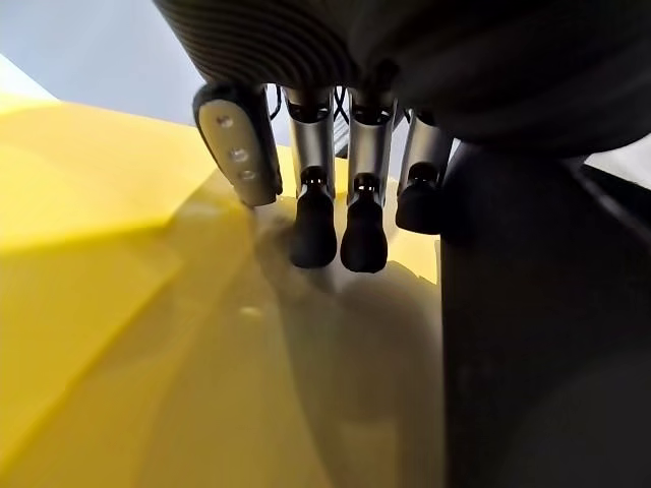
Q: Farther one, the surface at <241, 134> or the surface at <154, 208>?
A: The surface at <154, 208>.
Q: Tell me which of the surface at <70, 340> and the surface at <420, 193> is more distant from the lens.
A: The surface at <420, 193>.
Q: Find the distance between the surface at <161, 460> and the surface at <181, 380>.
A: Approximately 0.017m.
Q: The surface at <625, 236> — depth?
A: Approximately 0.049m.
